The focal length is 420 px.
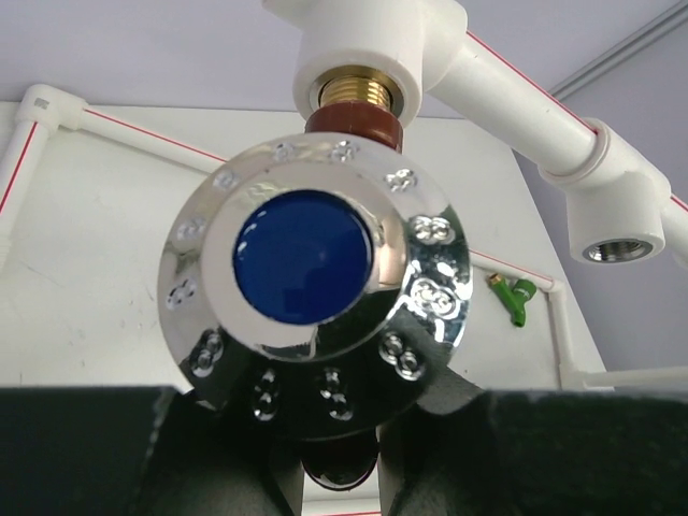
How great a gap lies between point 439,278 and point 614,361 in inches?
42.34

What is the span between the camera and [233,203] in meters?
0.076

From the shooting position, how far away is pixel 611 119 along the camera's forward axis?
86.2 cm

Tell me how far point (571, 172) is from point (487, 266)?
59.2 cm

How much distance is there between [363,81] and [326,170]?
55 millimetres

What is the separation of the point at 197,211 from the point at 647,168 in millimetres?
211

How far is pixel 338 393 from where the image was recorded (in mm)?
69

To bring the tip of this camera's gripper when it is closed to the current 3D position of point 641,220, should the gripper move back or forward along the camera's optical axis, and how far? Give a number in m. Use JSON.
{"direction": "forward", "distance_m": 0.038}

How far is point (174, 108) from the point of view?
0.519m

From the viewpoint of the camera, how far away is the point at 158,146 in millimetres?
472

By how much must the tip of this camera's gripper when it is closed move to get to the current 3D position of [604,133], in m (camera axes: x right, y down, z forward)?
(0.116, -0.075, 0.036)

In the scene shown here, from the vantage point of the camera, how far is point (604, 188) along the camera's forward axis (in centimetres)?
19.2

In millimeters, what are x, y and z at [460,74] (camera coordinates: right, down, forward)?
(40, -67, 147)

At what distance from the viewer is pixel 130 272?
0.433 metres

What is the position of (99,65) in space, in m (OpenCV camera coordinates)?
(-0.251, -0.202, 0.422)

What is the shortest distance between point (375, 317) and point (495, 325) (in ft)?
2.380

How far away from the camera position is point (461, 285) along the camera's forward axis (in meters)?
0.073

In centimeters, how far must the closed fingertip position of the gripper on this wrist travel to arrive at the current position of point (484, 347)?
61.6

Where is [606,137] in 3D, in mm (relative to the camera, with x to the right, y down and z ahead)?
(115, -57, 185)

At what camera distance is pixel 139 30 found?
399mm

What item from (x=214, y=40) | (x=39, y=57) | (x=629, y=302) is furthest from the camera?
(x=629, y=302)

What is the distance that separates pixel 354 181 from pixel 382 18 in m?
0.069

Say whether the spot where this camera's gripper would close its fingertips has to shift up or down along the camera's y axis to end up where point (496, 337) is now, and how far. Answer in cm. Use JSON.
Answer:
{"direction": "down", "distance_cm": 10.9}

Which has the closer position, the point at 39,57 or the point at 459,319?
the point at 459,319

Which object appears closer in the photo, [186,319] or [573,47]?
[186,319]

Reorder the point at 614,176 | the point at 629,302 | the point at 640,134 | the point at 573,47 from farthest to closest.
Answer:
the point at 629,302
the point at 640,134
the point at 573,47
the point at 614,176

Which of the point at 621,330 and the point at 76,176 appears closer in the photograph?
the point at 76,176
